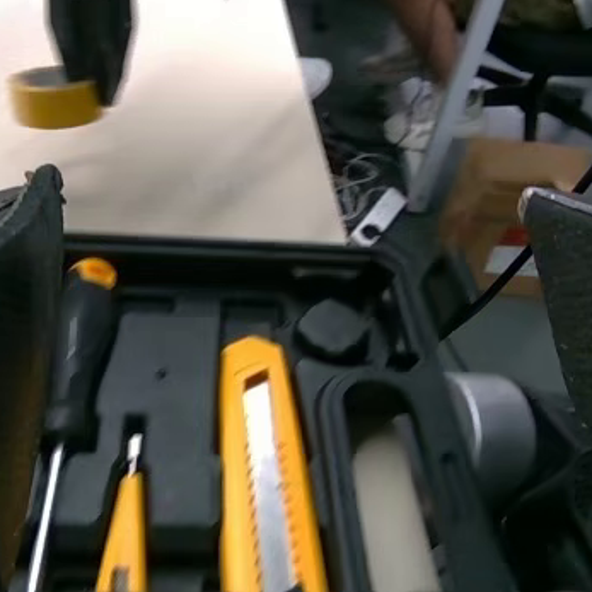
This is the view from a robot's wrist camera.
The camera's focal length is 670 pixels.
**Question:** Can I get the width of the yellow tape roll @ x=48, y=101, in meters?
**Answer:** It's about 0.039 m across.

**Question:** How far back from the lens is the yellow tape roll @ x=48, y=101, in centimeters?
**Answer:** 31.9 cm from the camera.

